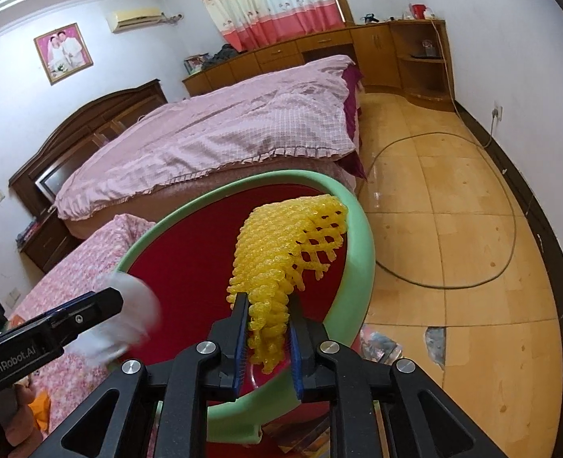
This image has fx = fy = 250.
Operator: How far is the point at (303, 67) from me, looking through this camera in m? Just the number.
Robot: 1.47
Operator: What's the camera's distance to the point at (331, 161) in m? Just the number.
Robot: 0.55
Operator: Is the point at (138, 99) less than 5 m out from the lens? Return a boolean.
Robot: True
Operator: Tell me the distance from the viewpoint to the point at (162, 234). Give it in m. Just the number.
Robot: 0.26
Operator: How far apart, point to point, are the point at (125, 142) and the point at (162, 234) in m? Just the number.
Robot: 1.85
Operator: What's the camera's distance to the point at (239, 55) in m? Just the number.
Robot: 2.43
